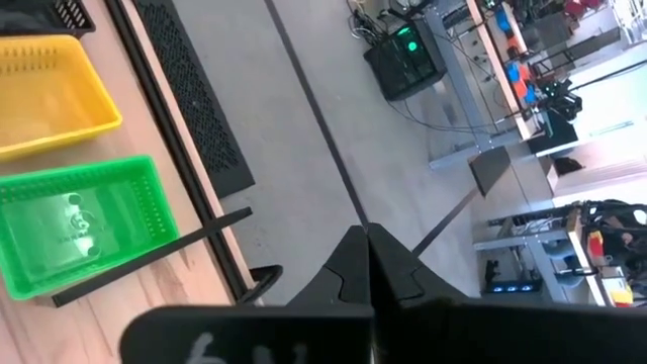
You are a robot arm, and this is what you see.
Give me the depth of the surface at (147, 274).
0.45 m.
How far is the surface at (331, 27) from the surface at (451, 115)?
1.68 m.
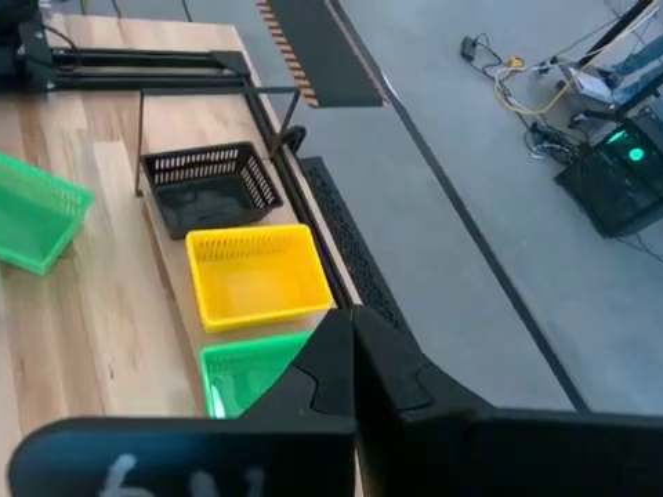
Give me the depth of the surface at (496, 291).
2.06 m.
How far is the surface at (449, 303) from the surface at (580, 291)?
0.84 m.
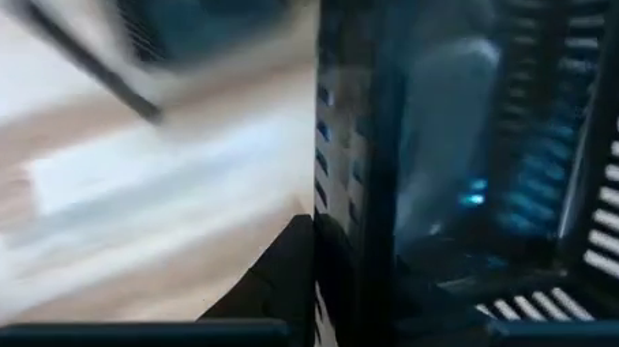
Give me the depth of the surface at (243, 184).
0.33 m.
How far is the surface at (47, 10) from the surface at (55, 123)?
0.09 m.
